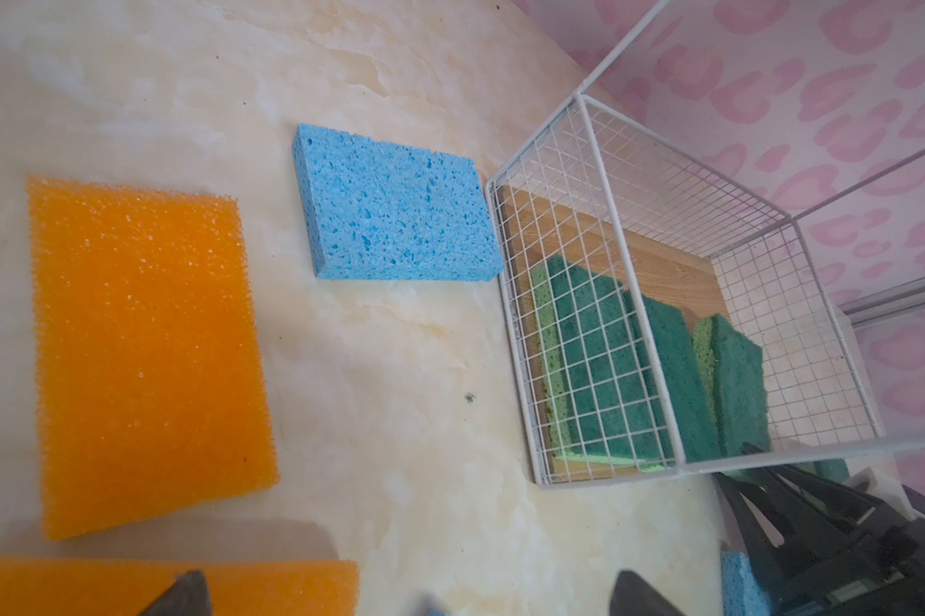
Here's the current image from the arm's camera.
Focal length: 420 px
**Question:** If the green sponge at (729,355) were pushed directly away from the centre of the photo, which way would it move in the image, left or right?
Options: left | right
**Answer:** right

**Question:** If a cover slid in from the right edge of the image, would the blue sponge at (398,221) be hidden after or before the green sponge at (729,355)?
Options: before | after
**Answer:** after

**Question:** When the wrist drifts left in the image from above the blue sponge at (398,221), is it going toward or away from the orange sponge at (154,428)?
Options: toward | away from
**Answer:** toward

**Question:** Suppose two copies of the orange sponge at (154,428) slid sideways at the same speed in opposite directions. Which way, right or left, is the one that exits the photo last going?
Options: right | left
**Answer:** right

